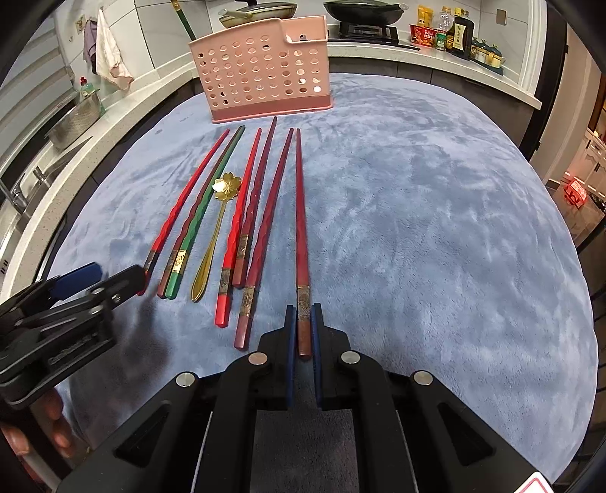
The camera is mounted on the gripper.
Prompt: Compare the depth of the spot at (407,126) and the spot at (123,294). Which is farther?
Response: The spot at (407,126).

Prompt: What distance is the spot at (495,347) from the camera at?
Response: Approximately 10.4cm.

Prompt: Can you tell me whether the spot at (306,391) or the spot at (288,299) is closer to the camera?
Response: The spot at (306,391).

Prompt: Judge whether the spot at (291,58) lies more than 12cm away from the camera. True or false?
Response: True.

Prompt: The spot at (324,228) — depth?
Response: Approximately 16.8cm.

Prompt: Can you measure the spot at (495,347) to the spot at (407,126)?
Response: Approximately 25.2cm.

